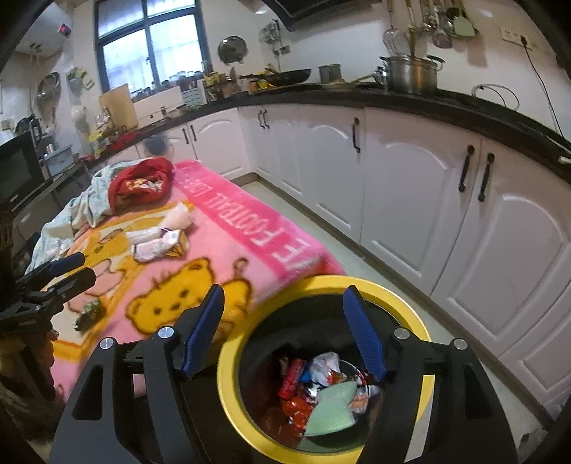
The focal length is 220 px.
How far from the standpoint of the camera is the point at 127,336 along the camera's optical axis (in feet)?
0.720

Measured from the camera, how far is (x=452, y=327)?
1.956 feet

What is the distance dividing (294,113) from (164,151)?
3.295 feet

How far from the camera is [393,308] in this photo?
0.863 feet

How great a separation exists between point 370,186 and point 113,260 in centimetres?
80.4

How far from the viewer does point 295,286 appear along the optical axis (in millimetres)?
315

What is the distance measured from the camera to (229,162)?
1.665 metres

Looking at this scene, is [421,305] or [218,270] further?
[421,305]

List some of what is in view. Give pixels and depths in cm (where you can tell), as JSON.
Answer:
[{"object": "black counter", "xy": [393, 97], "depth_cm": 45.9}, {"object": "small dark green wrapper", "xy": [89, 314]}]

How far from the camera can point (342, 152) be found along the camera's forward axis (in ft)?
2.558

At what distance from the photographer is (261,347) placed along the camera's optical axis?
317mm

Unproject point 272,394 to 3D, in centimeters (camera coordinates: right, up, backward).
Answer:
(-2.3, -31.6, -34.8)

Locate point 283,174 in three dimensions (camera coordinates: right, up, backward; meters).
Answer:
(0.001, 0.375, -1.338)

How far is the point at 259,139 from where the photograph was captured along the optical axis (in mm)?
1412

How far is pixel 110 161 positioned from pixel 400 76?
1.815 m

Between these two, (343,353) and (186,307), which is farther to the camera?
(343,353)

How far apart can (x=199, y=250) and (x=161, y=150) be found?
1370 millimetres

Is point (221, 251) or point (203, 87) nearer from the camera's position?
point (221, 251)
